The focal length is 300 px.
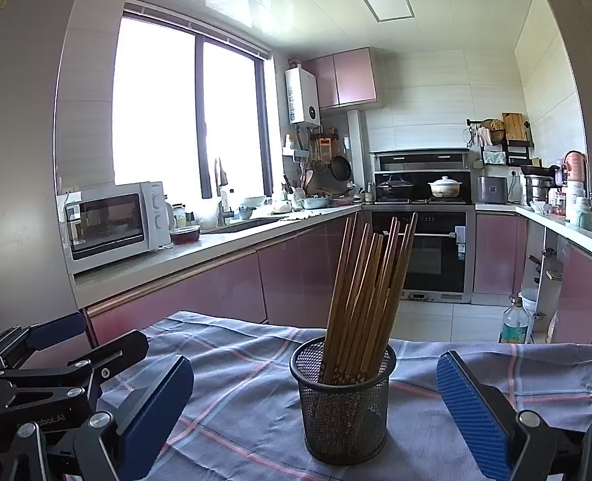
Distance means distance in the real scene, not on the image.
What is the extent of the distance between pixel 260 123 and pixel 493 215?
1926 mm

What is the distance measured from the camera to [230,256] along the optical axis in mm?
1052

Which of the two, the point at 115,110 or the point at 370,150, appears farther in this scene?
the point at 370,150

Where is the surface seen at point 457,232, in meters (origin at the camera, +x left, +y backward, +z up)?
(-1.160, -1.952, 0.083)

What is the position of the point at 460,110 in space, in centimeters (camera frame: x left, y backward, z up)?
(-142.3, -220.8, 120.2)

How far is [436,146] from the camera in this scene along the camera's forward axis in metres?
2.384

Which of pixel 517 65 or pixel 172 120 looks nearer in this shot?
pixel 172 120

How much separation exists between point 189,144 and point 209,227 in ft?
1.847

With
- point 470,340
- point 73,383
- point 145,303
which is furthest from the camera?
point 470,340

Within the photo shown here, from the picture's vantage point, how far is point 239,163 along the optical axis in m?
2.162

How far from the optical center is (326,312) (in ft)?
5.827

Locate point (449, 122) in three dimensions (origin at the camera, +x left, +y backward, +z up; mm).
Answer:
(-1338, -2279, 1087)

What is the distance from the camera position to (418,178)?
235.0 centimetres

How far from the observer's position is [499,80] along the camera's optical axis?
76.45 inches

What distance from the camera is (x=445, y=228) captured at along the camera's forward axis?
6.576 ft

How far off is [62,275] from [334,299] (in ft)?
1.745

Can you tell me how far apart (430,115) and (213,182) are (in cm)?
194.8

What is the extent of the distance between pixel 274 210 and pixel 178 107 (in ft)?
3.129

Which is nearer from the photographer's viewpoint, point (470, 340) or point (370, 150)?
point (470, 340)

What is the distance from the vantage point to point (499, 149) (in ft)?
6.739

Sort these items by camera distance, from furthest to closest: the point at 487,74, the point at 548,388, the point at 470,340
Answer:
the point at 487,74, the point at 470,340, the point at 548,388

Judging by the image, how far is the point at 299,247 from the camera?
1.482 metres

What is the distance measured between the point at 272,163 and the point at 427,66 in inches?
67.00
